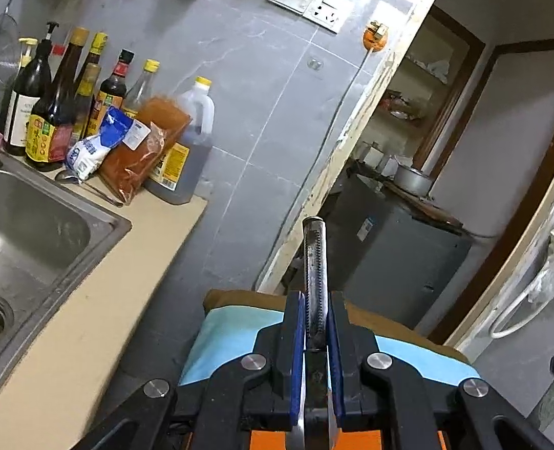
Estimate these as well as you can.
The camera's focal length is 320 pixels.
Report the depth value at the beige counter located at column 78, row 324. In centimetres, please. ~27.9 cm
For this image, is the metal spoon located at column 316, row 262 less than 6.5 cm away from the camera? nope
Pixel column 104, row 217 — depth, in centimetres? ~46.2 cm
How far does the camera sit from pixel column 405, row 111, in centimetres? ~187.1 cm
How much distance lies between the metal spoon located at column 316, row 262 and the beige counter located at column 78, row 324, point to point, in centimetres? ~29.8 cm
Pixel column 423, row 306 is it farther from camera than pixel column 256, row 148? yep
